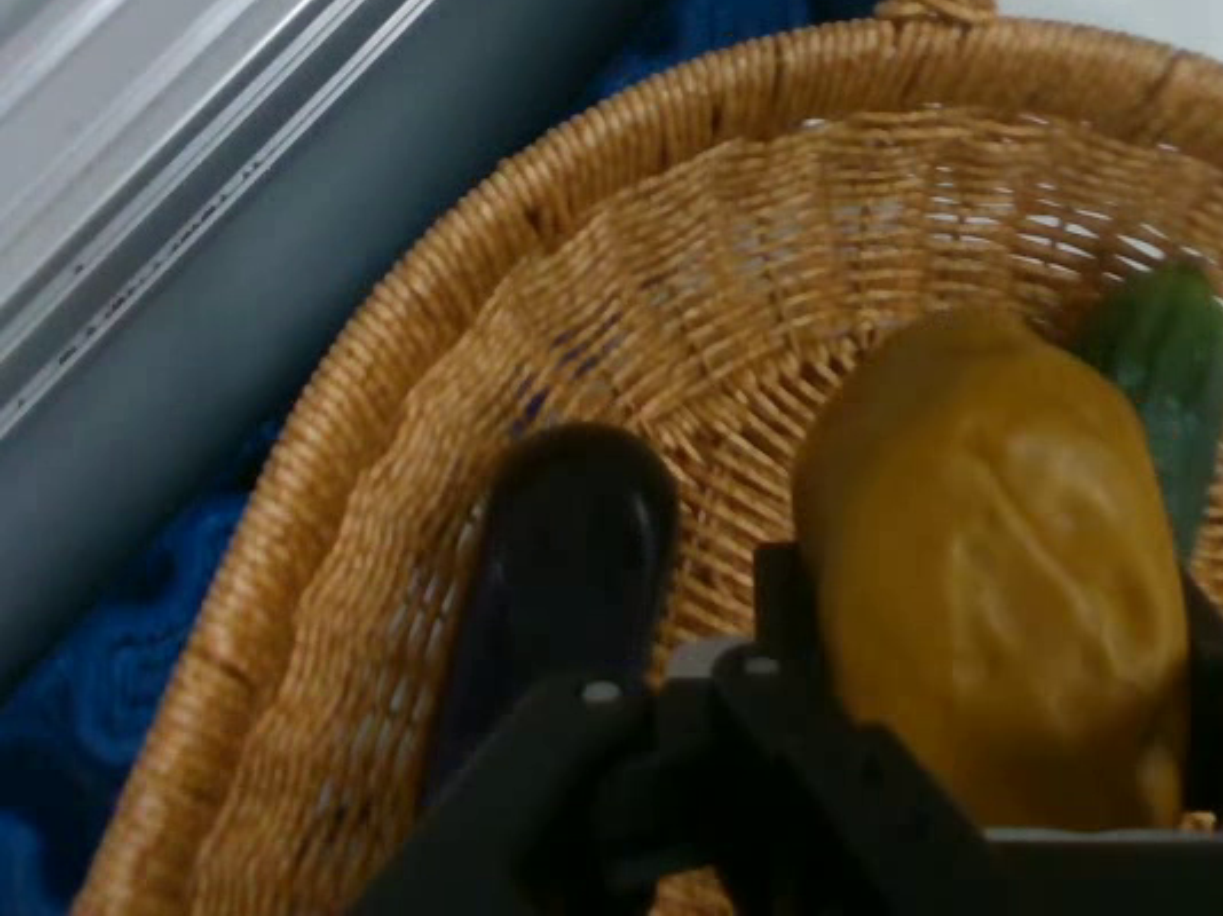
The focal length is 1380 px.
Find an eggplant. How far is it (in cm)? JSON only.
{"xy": [550, 553], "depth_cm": 24.7}
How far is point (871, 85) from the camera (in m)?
0.260
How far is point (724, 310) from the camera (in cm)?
28.6
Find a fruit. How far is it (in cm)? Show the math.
Position in the image: (997, 571)
Edges: (821, 622), (1174, 544)
Apparent size = √((1174 - 821)² + (622 - 544)²) = 362 px
True size ≈ 4.0 cm
Distance = focal length × true size / apparent size = 1380 × 4.0 / 362 = 15.2 cm
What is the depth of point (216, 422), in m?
0.510
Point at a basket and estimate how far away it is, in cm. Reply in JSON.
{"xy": [688, 298], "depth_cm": 28.1}
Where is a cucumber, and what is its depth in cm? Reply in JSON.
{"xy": [1169, 367], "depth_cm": 27.2}
